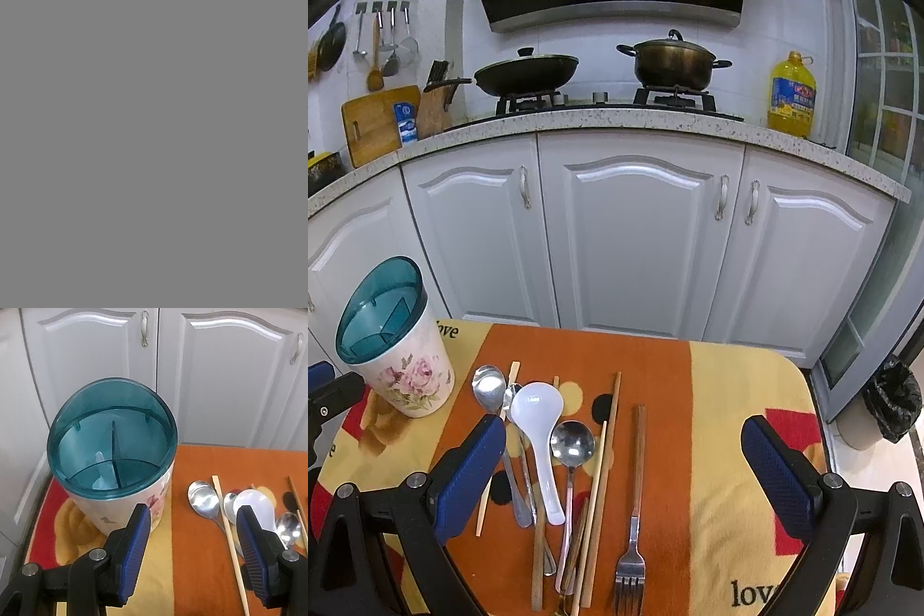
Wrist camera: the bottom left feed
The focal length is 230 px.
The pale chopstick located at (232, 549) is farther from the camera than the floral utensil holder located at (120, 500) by 0.069 meters.
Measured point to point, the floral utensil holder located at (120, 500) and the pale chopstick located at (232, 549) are 0.152 meters apart.
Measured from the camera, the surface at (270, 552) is 0.075 meters away.
